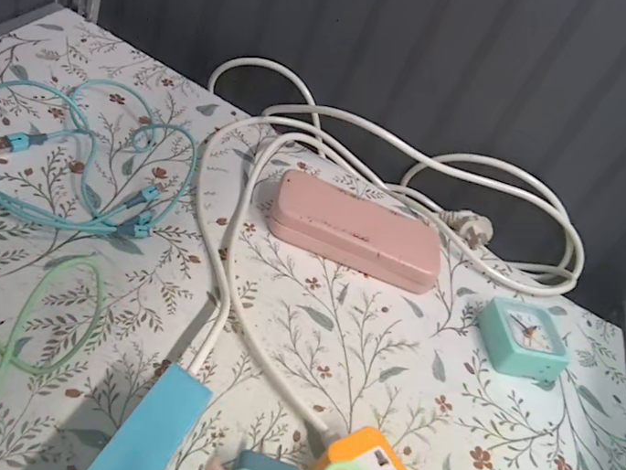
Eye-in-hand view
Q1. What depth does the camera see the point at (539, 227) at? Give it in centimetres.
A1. 71.1 cm

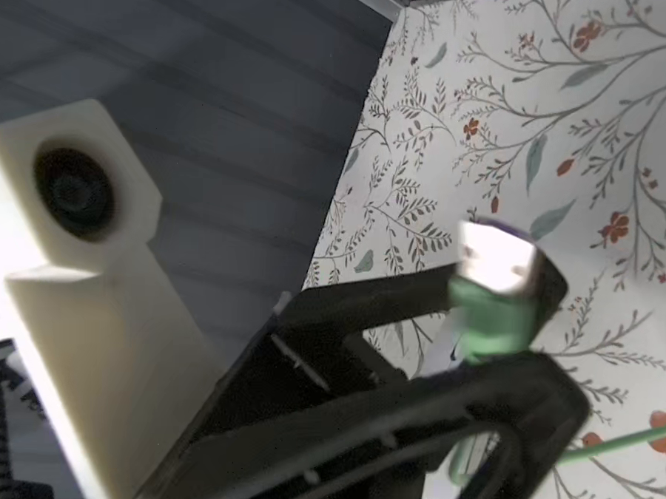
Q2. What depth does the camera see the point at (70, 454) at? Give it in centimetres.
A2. 11.6 cm

